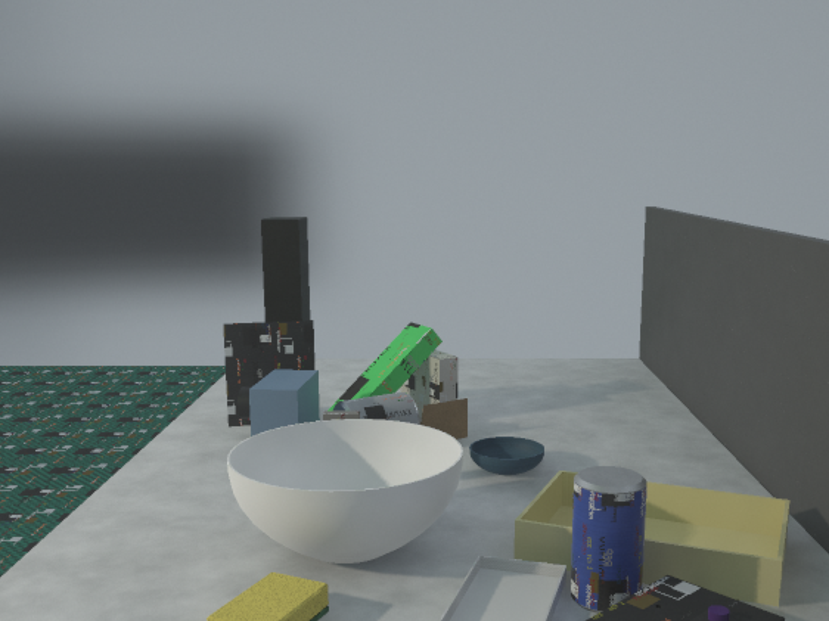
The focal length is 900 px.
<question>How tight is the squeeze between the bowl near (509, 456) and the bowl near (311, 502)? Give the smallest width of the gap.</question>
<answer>15 cm</answer>
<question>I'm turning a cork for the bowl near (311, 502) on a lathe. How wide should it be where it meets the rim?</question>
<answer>24 cm</answer>
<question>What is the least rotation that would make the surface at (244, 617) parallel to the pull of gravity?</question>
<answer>88°</answer>
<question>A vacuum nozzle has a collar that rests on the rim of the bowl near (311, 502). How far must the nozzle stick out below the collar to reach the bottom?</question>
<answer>10 cm</answer>
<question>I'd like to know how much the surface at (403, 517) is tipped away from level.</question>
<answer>70°</answer>
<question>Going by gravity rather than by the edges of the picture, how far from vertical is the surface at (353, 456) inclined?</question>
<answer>25°</answer>
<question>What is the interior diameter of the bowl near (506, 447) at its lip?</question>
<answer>10 cm</answer>
